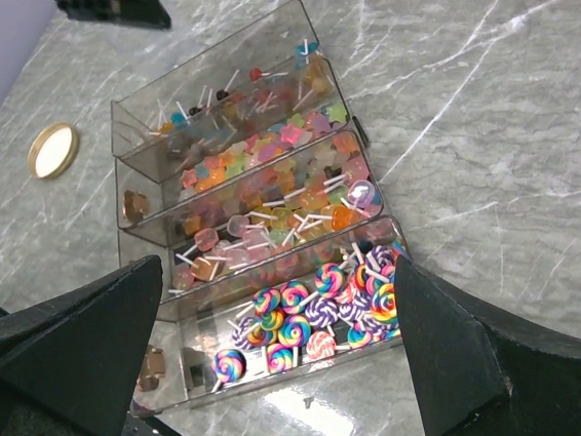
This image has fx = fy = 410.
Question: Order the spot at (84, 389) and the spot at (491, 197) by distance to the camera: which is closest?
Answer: The spot at (84, 389)

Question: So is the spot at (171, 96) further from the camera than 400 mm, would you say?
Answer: Yep

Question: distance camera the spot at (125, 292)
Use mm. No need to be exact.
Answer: About 117 mm

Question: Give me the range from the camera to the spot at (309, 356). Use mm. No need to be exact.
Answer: About 320 mm

